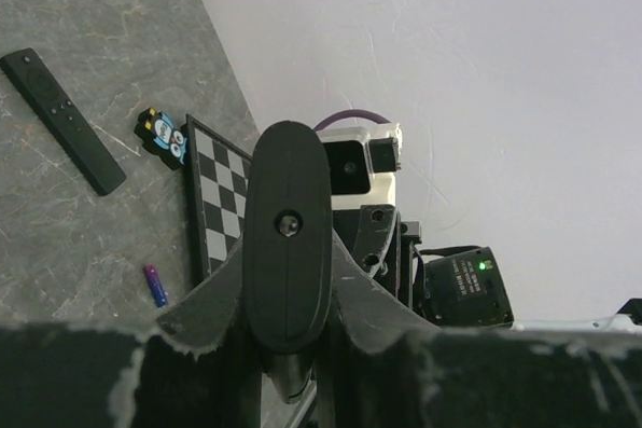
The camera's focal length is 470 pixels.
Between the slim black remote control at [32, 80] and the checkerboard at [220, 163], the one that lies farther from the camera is the checkerboard.
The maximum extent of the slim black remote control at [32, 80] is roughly 15 centimetres.
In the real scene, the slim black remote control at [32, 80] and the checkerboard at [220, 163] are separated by 27 centimetres, point to point.
